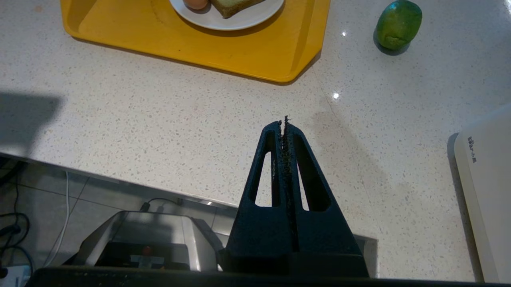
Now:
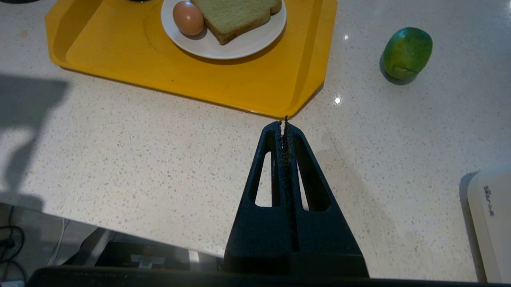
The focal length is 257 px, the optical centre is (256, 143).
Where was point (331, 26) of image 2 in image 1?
[327, 0]
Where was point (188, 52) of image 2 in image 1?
[193, 24]
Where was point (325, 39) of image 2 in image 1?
[322, 12]
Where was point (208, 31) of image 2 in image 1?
[212, 6]
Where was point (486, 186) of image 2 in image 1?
[470, 137]
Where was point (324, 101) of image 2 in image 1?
[321, 69]
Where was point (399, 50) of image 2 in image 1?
[391, 19]
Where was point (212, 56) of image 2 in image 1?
[216, 27]
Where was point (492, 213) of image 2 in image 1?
[474, 160]
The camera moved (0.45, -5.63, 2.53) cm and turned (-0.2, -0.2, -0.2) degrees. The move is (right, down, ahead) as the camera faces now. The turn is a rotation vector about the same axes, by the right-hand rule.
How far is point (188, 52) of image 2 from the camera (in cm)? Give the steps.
In image 1: (193, 24)
Lens distortion: small
With the camera's turn undone = (193, 24) rotated by (0.2, 0.2, 0.2) degrees = (194, 23)
Parallax in y = 23 - 52 = -29 px
Pixels from centre = 23 - 143 = -120 px
Depth = (focal length * move down - pixels from centre * move ahead) / parallax = (257 * (-5.63) - (-120) * 2.53) / (-29) = (-1446.91 - (-303.6)) / (-29) = -1143.31 / (-29) = 39.4 cm
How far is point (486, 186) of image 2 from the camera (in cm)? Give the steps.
In image 1: (470, 137)
Lens distortion: small
With the camera's turn undone = (470, 137) rotated by (0.2, 0.2, 0.2) degrees = (472, 137)
Parallax in y = 137 - 186 = -49 px
Pixels from centre = 137 - 143 = -6 px
Depth = (focal length * move down - pixels from centre * move ahead) / parallax = (257 * (-5.63) - (-6) * 2.53) / (-49) = (-1446.91 - (-15.18)) / (-49) = -1431.73 / (-49) = 29.2 cm
